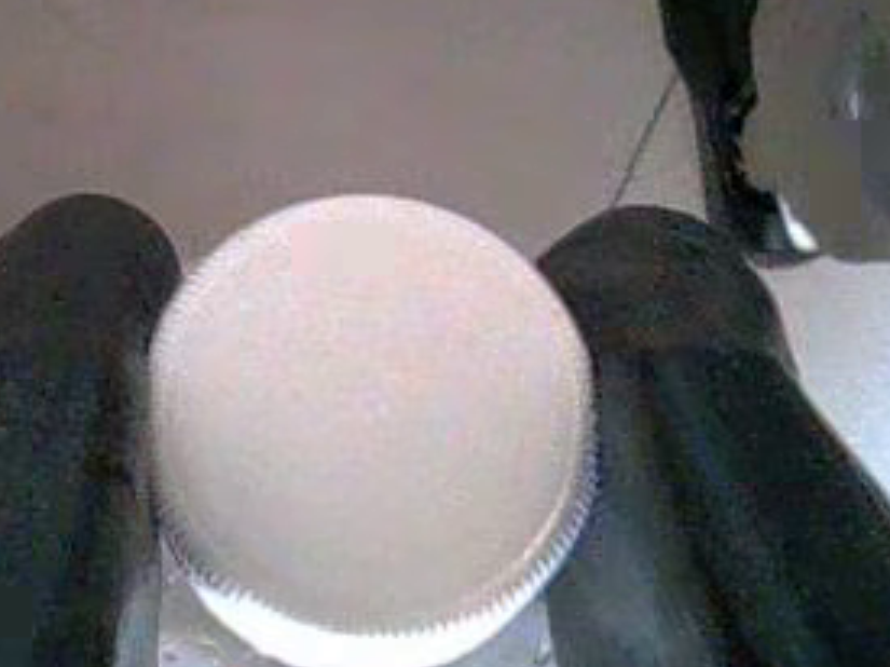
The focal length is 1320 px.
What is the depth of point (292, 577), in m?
0.074
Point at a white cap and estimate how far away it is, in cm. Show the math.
Location: (373, 370)
Edge pixels: (153, 438), (590, 438)
Span in the image = 590 − 153 = 437 px
Physical span ≈ 2.6 cm
Depth = focal length × physical span / span in the image = 1320 × 2.6 / 437 = 7.9 cm
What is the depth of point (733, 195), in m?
0.569
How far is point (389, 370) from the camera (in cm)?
7.9
